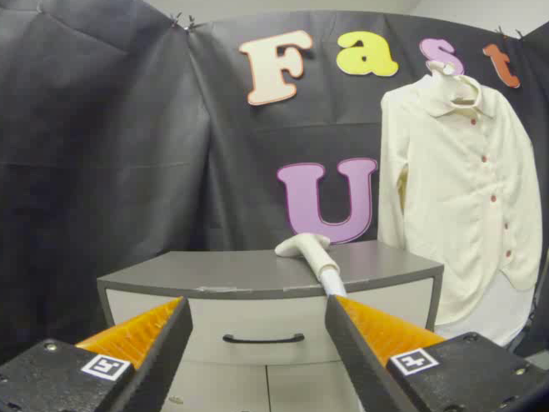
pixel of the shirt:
column 461, row 192
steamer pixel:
column 310, row 254
